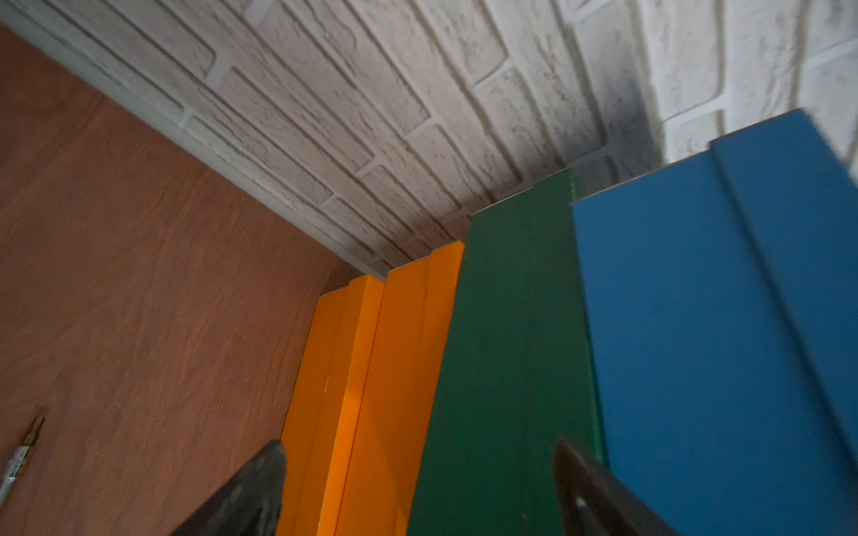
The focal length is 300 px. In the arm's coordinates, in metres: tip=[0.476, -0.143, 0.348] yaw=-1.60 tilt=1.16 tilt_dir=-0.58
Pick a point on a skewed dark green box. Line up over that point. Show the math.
Skewed dark green box: pixel (516, 384)
Going straight down, the gripper lands at: (157, 429)
Gap right in the image ≈ 0.126 m
Gap up in the image ≈ 0.027 m
Image right, in the arm's axes = (cos(yaw), sin(yaw)) = (cos(-1.60), sin(-1.60)) = (-0.029, -1.000)
Image up, in the arm's axes = (-sin(yaw), cos(yaw)) = (1.000, -0.029)
Move = gap right × image right + gap up × image up = 0.126 × (-0.029, -1.000) + 0.027 × (1.000, -0.029) = (0.023, -0.127) m
New position = tip + move = (0.476, -0.143) + (0.023, -0.127) = (0.499, -0.270) m
Length of the move = √(0.023² + (-0.127)²) = 0.129 m
Lined up already (within 0.02 m)? 0.129 ≥ 0.02, so no
